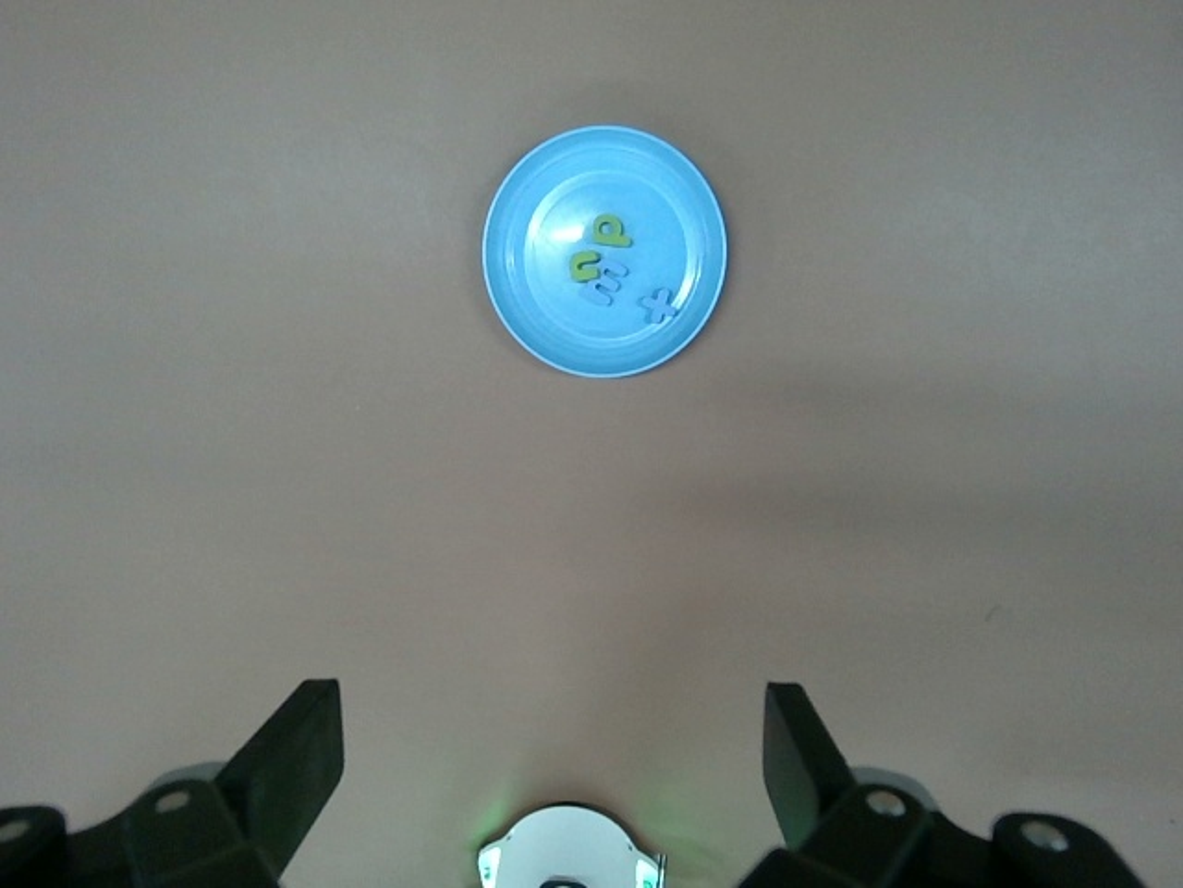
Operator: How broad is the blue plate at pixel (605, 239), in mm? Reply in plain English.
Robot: For the blue plate at pixel (605, 239), the width is 199 mm.
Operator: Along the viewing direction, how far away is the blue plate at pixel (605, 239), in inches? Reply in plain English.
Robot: The blue plate at pixel (605, 239) has a depth from the camera of 23.6 in.
